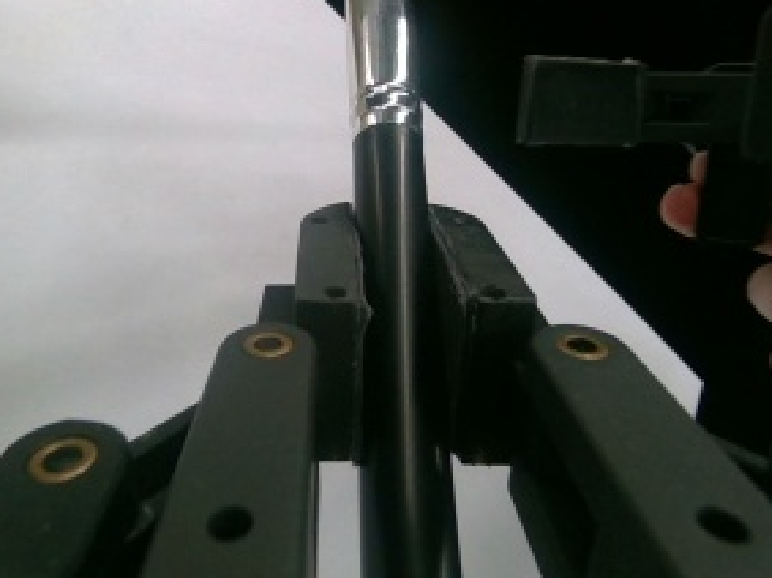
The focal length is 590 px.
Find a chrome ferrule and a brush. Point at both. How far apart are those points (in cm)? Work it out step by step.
Chrome ferrule: pixel (380, 28), depth ≈ 10.1 cm
Brush: pixel (410, 546), depth ≈ 7.6 cm
Gap across the image ≈ 7.6 cm
Depth gap = 10.1 − 7.6 = 2.5 cm
Distance = √(gap across the image² + depth gap²) = √(7.6² + 2.5²) = 8.0 cm
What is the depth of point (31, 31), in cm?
25.2
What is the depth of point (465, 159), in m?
0.47
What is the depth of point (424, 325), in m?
0.09
